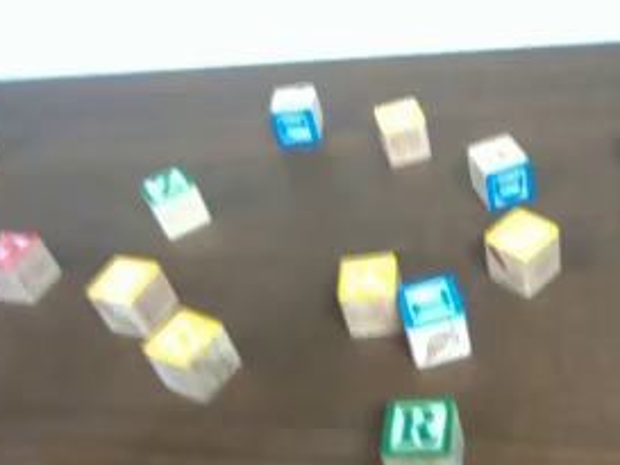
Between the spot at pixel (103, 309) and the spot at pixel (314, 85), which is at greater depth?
The spot at pixel (314, 85).

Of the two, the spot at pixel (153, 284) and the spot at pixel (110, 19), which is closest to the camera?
The spot at pixel (153, 284).

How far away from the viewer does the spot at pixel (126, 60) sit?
~73.2 centimetres.

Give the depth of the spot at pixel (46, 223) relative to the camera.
~57.1 centimetres.

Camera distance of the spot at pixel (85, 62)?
~74.6 centimetres.

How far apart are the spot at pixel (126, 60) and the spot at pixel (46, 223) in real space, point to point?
~22.2 centimetres.

